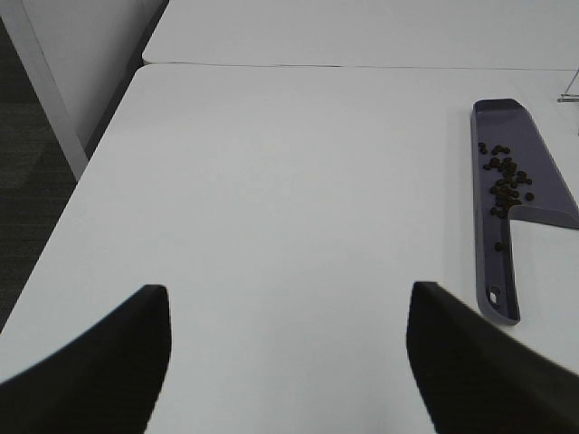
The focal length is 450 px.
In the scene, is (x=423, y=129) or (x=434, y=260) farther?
(x=423, y=129)

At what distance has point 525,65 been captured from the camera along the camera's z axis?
2.097 feet

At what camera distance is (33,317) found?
15.49 inches

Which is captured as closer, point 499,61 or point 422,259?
point 422,259

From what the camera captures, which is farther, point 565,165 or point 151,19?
point 151,19

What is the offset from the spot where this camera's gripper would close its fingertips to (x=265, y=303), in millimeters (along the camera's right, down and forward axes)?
(-20, 63, 278)

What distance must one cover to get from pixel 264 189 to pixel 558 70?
457mm

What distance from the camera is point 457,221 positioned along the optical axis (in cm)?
45.8

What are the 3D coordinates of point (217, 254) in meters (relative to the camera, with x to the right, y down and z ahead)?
(-0.068, 0.056, 0.434)

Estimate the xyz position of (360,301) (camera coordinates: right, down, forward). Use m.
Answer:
(0.065, 0.093, 0.399)

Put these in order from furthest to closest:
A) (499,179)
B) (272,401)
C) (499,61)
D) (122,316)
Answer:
(499,61)
(499,179)
(272,401)
(122,316)

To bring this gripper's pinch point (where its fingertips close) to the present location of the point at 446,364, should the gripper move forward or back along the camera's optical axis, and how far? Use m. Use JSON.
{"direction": "back", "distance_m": 0.023}

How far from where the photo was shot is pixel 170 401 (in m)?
0.346

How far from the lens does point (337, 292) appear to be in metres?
0.406

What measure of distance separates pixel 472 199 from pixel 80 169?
49.2 centimetres

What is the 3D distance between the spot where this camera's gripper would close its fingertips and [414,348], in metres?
0.034

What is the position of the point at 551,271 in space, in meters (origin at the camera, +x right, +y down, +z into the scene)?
(0.244, 0.069, 0.418)

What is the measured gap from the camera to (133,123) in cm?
56.7

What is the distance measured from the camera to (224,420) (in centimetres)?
33.6

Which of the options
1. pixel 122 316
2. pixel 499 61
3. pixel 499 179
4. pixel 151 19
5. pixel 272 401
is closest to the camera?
pixel 122 316

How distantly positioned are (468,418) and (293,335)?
30.2 centimetres

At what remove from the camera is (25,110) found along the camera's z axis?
5.037 feet

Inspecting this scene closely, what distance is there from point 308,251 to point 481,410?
353 millimetres

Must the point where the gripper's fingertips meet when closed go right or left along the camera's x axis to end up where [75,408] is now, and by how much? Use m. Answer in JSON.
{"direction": "left", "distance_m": 0.033}

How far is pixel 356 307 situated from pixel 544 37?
1.830 ft

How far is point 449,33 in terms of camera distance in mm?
699

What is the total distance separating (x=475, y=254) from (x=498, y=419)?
0.384 m
